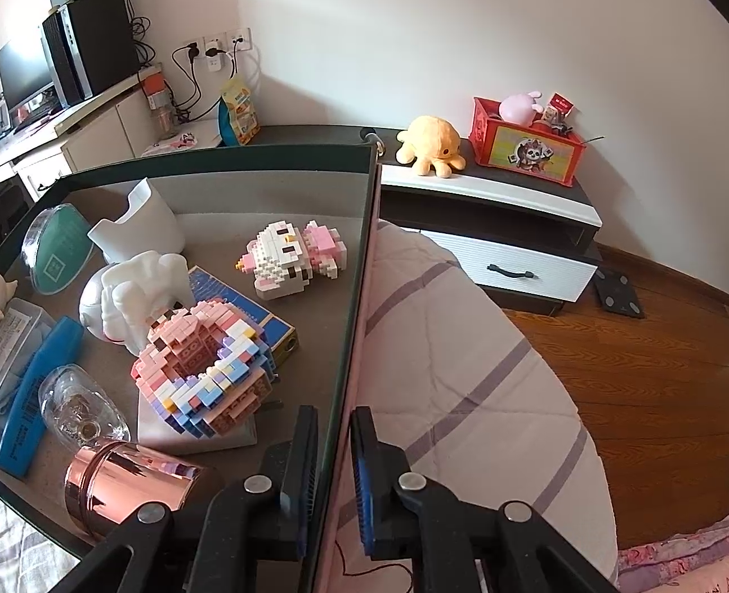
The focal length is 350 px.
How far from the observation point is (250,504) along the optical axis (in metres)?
0.06

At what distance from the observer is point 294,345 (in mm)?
158

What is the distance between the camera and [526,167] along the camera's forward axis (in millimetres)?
899

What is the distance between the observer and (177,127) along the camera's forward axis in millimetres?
1008

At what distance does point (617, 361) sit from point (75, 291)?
136.7cm

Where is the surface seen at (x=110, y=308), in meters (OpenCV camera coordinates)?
(-0.106, 0.002, 0.118)

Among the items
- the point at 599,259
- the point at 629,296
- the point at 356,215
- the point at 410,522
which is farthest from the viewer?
the point at 629,296

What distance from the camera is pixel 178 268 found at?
0.14 metres

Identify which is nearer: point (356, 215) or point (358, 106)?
point (356, 215)

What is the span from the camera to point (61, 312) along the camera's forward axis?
169mm

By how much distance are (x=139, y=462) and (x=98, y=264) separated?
0.596 feet

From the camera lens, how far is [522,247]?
0.89 metres

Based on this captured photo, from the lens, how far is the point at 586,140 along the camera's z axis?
95.2 centimetres

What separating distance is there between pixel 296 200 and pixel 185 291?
107mm

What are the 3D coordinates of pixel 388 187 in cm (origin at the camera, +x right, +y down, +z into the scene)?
(6.3, -27.5, 84.6)

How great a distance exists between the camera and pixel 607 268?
1.24 m

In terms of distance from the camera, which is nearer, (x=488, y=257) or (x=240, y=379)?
(x=240, y=379)

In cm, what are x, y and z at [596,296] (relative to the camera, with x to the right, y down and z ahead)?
(92.7, -2.6, 115.7)

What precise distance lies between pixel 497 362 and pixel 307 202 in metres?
0.15

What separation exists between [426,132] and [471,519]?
0.90 meters

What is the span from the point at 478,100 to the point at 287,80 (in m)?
0.60

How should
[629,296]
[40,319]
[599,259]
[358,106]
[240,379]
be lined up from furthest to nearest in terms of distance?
[629,296]
[358,106]
[599,259]
[40,319]
[240,379]
